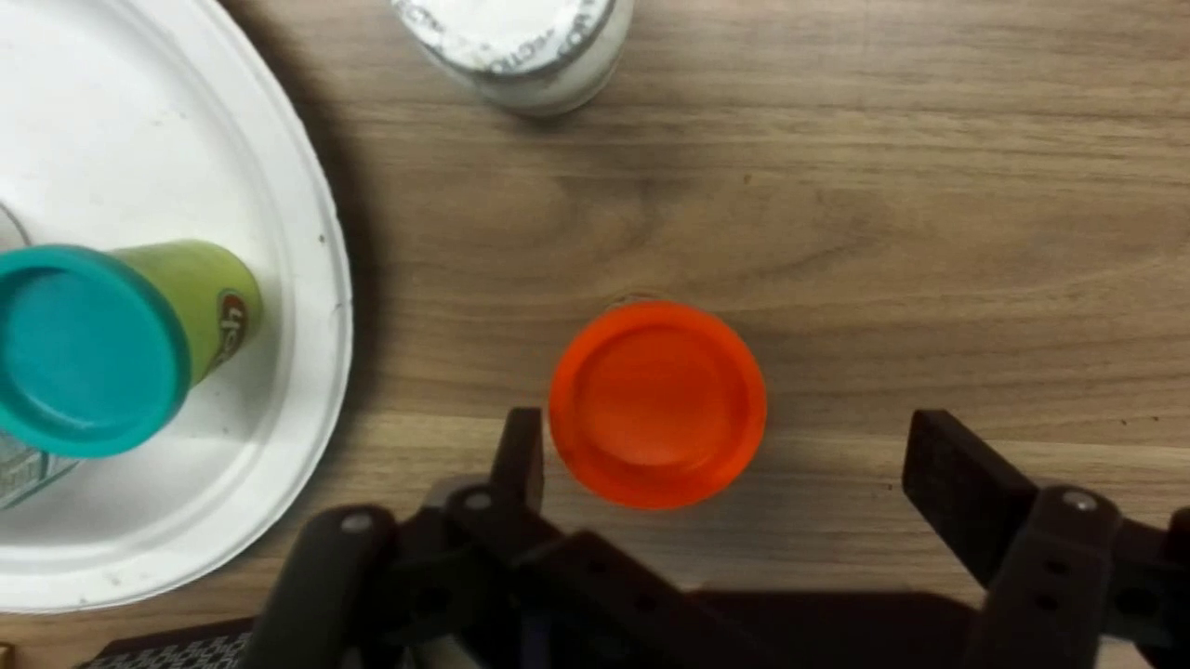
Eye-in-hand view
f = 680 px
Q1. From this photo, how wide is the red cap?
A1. Probably around 0.051 m.

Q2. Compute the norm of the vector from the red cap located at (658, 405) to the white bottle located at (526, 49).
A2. Looks like 0.087 m.

